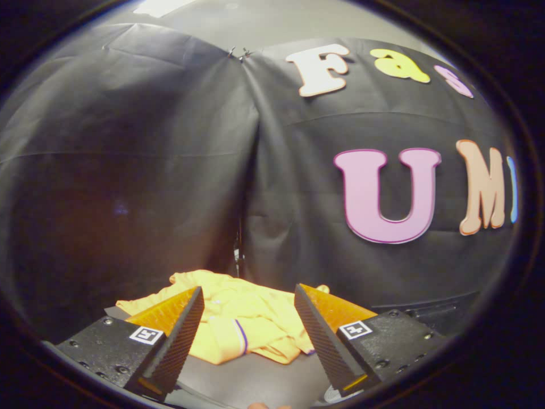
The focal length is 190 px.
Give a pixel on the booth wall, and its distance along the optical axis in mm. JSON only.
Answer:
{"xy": [121, 170], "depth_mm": 340}

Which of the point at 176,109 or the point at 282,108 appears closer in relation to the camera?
the point at 176,109

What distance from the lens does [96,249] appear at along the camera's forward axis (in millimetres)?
288

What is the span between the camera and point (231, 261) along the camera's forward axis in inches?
26.83

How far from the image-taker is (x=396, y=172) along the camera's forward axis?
438 mm

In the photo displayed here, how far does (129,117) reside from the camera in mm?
324

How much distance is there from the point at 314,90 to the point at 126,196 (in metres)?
0.689

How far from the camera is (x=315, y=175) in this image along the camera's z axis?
1.847 ft

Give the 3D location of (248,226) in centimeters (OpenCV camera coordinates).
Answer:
(-8.6, 9.5, 67.6)

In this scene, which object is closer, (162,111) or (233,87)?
(162,111)

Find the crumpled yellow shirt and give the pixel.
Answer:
(240, 318)

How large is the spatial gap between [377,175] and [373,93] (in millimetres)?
317

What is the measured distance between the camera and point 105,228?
314 mm

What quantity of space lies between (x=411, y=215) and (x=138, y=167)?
29.67 inches

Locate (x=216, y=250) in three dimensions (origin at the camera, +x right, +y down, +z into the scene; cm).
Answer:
(-18.9, 18.0, 59.1)

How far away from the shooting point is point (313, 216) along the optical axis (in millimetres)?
573

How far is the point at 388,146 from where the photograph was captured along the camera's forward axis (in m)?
0.438

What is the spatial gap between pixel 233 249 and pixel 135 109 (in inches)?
25.15
